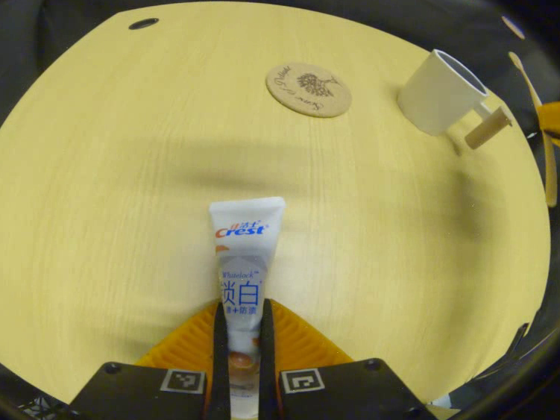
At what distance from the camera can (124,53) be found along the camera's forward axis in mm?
196

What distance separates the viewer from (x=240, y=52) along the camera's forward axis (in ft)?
0.729

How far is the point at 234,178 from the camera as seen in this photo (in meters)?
0.179

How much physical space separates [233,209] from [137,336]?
0.427 feet

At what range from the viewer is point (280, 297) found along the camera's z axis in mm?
159

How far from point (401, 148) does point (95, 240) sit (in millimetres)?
302

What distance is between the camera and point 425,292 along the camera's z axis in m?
0.185

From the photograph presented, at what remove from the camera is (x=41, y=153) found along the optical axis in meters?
0.141

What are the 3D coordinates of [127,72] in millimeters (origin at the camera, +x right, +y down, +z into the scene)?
(-164, -181, 188)

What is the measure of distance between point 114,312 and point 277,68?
11.98 inches

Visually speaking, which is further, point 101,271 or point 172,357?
point 101,271

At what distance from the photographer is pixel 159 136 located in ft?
0.577

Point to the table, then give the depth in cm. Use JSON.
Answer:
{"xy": [95, 216], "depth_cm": 14.7}

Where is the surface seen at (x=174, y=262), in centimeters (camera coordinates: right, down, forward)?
(-7.3, 4.3, 15.3)

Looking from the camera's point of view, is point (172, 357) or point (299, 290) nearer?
point (172, 357)

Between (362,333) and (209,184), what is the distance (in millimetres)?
183

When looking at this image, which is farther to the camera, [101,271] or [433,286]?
[433,286]

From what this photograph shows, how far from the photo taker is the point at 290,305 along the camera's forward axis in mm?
159

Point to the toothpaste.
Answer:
(244,262)

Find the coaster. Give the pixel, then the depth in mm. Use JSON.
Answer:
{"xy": [309, 89], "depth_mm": 217}
